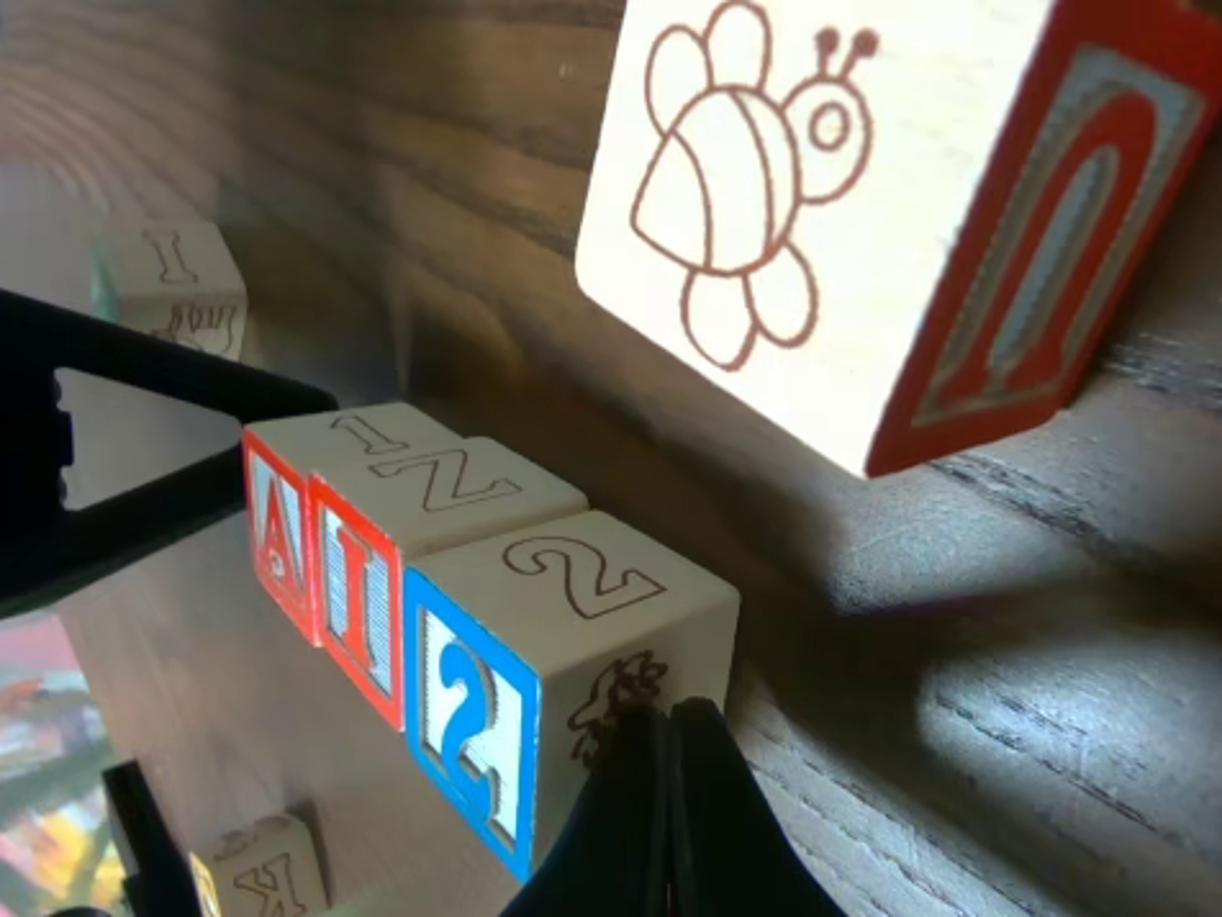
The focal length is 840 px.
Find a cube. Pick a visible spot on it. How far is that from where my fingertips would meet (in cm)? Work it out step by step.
Where the fingertips would meet: at (655, 764), depth ≈ 9.5 cm
Cube: at (412, 504), depth ≈ 11.2 cm
Ahead = object depth − fingertip depth = 11.2 − 9.5 = 1.7 cm
Right of the fingertips ≈ -3.3 cm
Down from the fingertips ≈ -2.9 cm
Total distance = √(ahead² + right² + down²) = √(1.7² + (-3.3)² + (-2.9)²) = 4.7 cm
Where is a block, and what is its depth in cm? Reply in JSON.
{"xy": [889, 168], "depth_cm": 4.3}
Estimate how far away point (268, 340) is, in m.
0.209
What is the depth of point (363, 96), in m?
0.148
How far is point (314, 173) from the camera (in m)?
0.169
